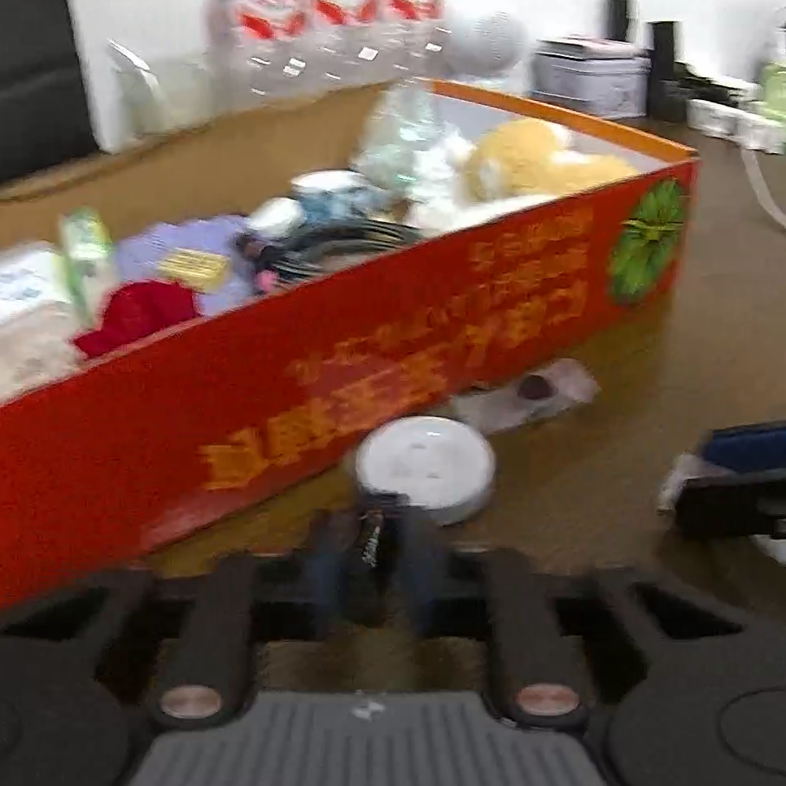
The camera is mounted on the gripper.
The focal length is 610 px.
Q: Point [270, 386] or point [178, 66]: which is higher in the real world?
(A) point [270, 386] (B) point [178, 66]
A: B
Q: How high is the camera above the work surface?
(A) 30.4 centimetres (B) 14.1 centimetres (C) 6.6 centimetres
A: B
